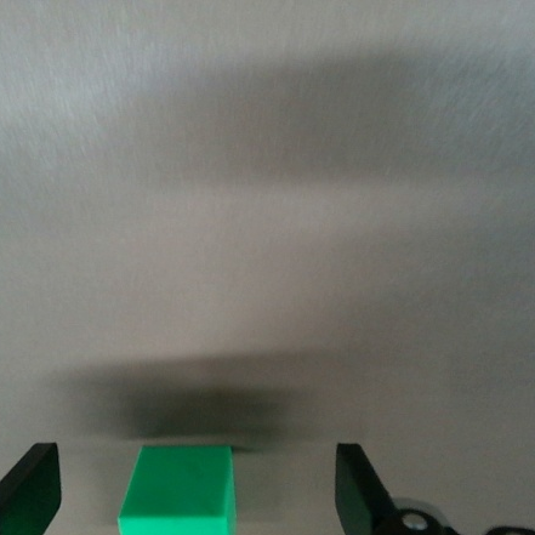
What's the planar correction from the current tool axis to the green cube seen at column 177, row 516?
Left by 0.2 inches, down by 0.0 inches
